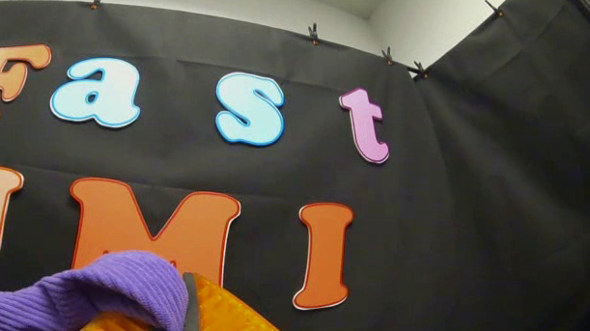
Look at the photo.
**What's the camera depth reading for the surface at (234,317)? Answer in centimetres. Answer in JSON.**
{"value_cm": 9.8}

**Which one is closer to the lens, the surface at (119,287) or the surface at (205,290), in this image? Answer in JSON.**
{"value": "surface at (119,287)"}

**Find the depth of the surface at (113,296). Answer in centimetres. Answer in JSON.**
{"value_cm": 8.3}

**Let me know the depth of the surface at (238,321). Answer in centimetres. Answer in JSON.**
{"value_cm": 9.4}

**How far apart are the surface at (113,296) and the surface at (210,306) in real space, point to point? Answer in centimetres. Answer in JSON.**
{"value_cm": 3.6}

